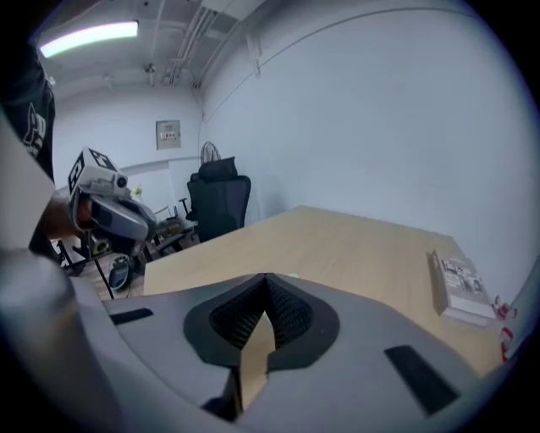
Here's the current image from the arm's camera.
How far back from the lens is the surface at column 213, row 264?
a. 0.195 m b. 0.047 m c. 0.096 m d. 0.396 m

d

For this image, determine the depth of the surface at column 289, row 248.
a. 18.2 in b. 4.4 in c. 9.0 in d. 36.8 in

a

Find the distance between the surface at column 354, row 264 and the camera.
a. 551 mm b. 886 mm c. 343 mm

c

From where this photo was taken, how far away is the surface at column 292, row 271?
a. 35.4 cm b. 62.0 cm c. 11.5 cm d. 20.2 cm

a

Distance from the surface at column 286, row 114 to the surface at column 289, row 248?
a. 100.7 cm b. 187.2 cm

a

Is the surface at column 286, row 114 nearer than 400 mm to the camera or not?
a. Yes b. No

b

